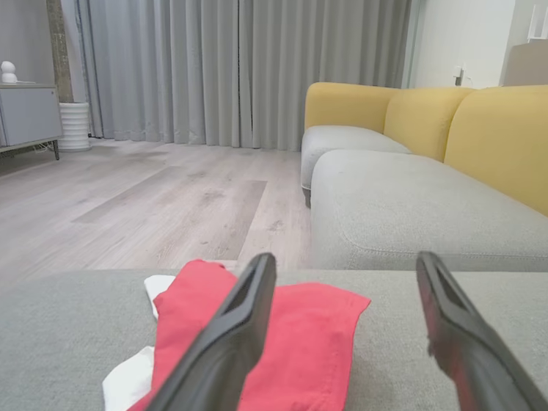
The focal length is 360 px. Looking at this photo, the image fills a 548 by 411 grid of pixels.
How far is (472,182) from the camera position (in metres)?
1.04

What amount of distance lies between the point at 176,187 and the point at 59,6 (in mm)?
1793

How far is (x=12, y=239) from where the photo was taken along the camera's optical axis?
147.2 cm

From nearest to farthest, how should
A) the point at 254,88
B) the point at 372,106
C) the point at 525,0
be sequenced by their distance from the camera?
the point at 525,0 → the point at 372,106 → the point at 254,88

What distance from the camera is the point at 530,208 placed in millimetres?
898

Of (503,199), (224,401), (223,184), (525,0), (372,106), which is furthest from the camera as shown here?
(372,106)

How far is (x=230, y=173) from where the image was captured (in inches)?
102.13

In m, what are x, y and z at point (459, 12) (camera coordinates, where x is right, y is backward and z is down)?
(1.185, -2.201, -1.251)

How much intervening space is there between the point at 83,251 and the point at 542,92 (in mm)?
1602

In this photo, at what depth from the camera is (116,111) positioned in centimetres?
375.6

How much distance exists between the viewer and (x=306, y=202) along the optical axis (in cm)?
195.2

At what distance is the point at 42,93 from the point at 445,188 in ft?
8.51

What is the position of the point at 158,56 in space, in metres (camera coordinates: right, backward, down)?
(-1.026, -3.604, -1.352)

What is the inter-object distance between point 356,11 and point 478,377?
384.9 cm

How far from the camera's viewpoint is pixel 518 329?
0.29m

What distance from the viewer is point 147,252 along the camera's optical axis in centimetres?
136.9

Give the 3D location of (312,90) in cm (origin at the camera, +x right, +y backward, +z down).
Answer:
(30.5, -284.5, -88.8)

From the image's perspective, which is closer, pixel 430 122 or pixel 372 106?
pixel 430 122

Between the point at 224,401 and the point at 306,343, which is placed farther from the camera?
the point at 306,343

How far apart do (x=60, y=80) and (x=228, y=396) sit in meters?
3.47

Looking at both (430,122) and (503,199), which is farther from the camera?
(430,122)

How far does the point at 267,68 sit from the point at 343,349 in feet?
11.89

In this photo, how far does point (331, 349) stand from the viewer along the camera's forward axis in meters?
0.22
